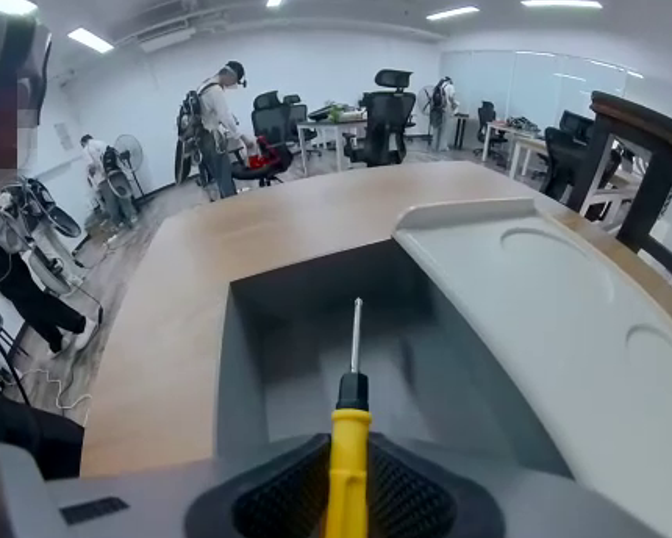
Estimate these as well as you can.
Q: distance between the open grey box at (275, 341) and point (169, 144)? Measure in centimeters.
about 536.0 centimeters
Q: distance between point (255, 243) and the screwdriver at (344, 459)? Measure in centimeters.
about 28.8 centimeters
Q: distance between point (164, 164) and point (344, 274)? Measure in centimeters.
about 539.5 centimeters
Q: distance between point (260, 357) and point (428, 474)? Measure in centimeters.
about 13.9 centimeters
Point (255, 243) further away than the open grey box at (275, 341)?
yes
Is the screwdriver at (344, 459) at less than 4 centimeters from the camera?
no
